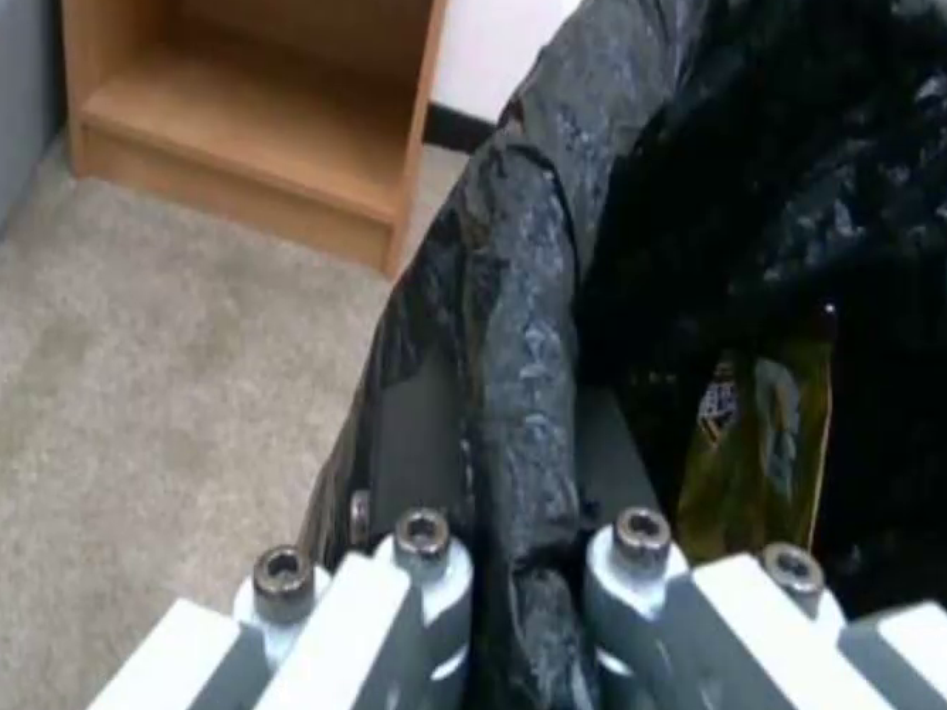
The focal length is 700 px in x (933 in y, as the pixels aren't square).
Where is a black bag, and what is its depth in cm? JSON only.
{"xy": [822, 121], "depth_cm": 17.3}
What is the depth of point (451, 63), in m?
1.049
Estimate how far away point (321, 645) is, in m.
0.076
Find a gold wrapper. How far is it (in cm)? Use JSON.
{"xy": [757, 431], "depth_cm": 21.1}
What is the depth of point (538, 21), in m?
1.013
